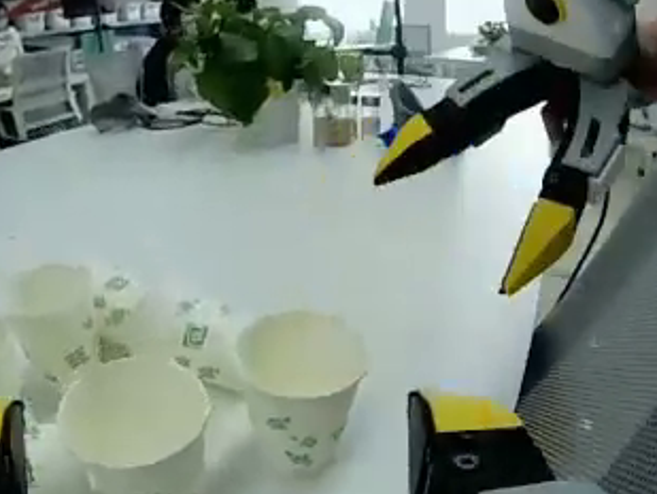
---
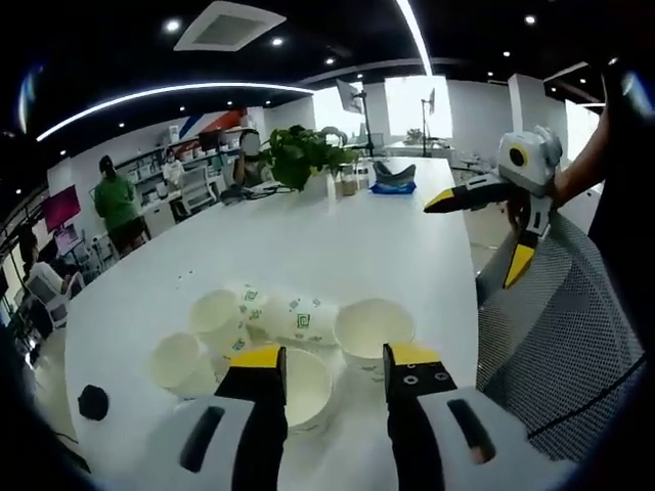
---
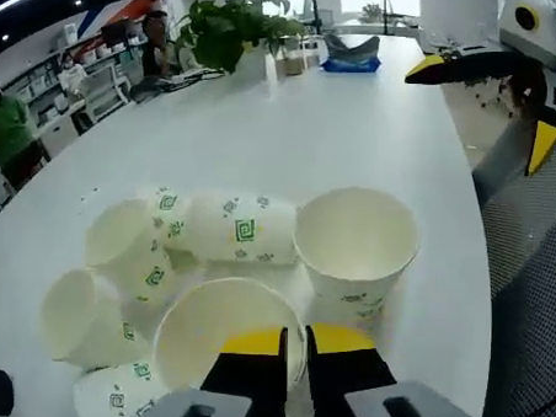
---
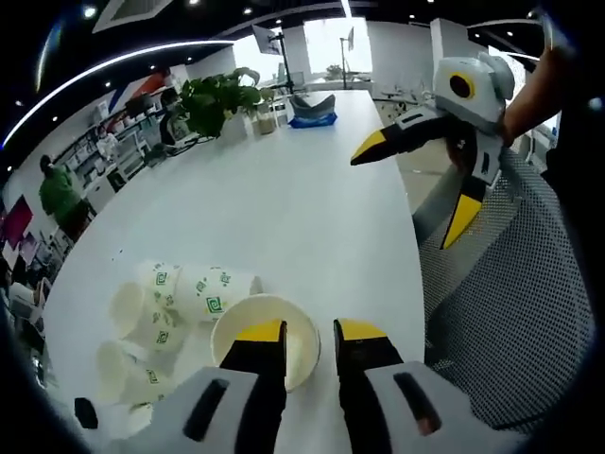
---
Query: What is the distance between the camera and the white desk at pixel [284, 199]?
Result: Close to 36.6 centimeters.
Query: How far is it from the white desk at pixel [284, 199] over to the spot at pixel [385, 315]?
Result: Roughly 26.2 centimeters.
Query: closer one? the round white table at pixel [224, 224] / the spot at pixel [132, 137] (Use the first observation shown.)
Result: The round white table at pixel [224, 224].
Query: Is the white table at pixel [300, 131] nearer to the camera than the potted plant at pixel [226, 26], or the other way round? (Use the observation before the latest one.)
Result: The white table, by the look of it.
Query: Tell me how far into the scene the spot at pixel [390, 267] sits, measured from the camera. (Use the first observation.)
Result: Approximately 48.1 centimeters.
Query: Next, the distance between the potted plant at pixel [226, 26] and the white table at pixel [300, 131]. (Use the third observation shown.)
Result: Approximately 42.1 centimeters.
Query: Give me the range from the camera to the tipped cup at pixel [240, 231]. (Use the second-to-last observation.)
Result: It's about 20.0 centimeters away.
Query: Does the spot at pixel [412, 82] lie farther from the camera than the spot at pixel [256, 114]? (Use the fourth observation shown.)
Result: Yes.
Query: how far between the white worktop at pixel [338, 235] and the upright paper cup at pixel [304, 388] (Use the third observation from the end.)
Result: Looks like 41.9 centimeters.
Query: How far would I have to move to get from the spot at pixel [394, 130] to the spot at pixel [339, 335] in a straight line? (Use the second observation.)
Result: About 585.7 centimeters, straight-line.
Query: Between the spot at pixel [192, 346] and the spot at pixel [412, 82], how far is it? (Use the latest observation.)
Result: It's about 521.9 centimeters.
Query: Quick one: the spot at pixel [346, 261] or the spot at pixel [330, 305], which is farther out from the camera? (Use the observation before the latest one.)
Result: Probably the spot at pixel [330, 305].
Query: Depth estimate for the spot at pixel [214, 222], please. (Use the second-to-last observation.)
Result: About 20.2 centimeters.
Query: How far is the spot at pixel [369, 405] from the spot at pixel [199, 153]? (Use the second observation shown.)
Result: About 579.6 centimeters apart.
